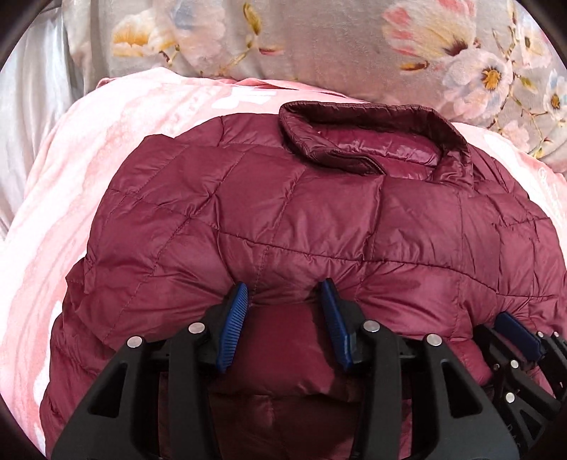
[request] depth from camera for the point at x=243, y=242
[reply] 12.8 centimeters.
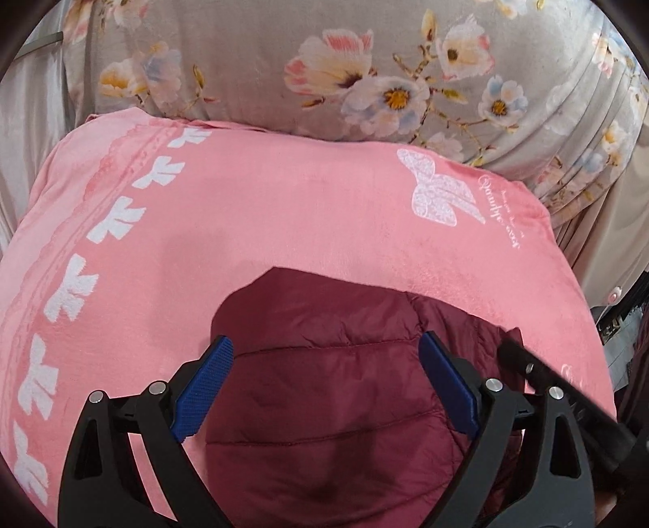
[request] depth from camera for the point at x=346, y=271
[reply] 33.5 centimeters.
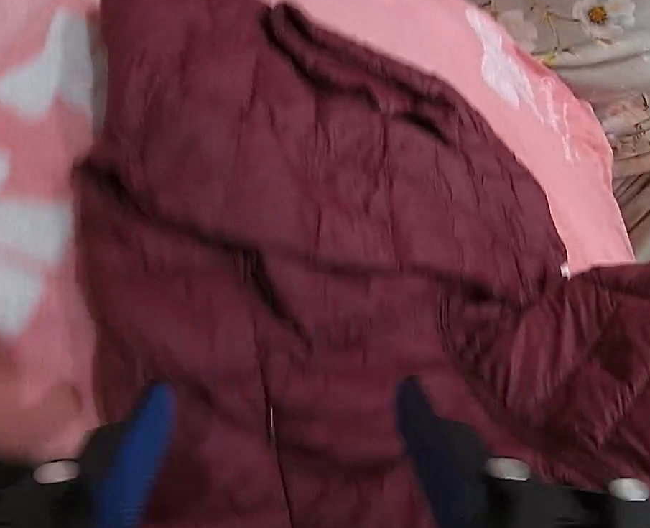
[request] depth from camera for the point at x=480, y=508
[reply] 7.0 centimeters.
